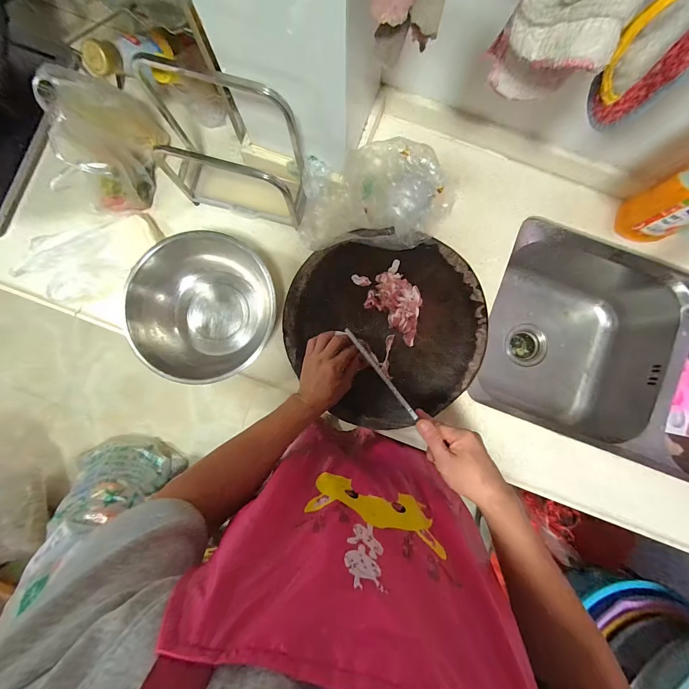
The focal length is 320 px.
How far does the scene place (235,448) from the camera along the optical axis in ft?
1.40

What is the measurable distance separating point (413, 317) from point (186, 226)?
1.614 ft

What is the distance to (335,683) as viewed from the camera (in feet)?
0.55

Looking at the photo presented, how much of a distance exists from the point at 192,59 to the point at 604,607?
4.580 ft

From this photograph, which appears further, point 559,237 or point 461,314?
point 559,237

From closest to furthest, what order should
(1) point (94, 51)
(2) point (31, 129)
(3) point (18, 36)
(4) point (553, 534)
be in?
(1) point (94, 51)
(3) point (18, 36)
(2) point (31, 129)
(4) point (553, 534)

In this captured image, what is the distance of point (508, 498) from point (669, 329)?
619 mm

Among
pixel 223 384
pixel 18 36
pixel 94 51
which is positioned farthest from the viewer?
pixel 223 384

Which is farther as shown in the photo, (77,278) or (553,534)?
(553,534)

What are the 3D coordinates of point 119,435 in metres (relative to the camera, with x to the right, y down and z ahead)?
(-0.952, 0.385, 1.343)

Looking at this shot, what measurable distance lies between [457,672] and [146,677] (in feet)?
0.58

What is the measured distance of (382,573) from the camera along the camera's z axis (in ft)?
0.82

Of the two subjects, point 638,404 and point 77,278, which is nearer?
point 77,278

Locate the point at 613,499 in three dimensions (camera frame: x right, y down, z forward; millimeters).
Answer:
(508, 294, 599)

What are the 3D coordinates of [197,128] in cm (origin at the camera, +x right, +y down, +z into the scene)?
(-30.9, -45.3, 66.4)

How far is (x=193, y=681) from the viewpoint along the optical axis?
0.533 feet

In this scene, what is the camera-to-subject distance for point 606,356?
0.78 meters

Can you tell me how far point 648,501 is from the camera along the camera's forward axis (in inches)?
23.29

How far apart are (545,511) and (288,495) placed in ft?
3.35

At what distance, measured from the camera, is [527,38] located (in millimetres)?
294

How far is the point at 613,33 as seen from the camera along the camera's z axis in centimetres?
26.1

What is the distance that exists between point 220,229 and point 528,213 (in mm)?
610

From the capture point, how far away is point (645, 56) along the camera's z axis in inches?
10.92
